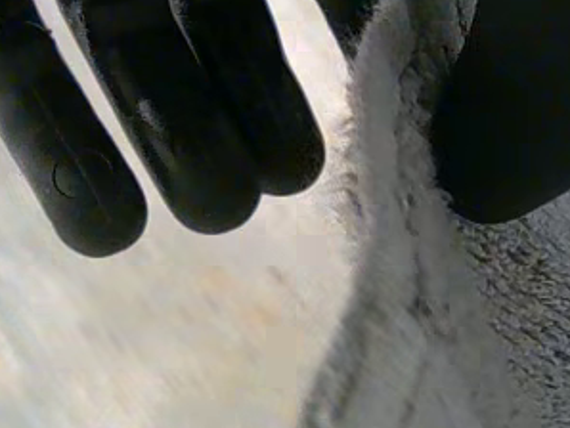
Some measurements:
The point at (106, 360) is at a depth of 65.8 cm.
The depth of the point at (33, 354) is 69.1 cm.
Seen from the camera, the point at (188, 325) lies at a depth of 64.0 cm.
From the viewpoint of this photo, the point at (306, 264) is 62.1 cm away.
The depth of the point at (270, 278) is 62.9 cm.
The real-world distance between the point at (306, 264) and the point at (284, 331) is approximately 5.9 cm.
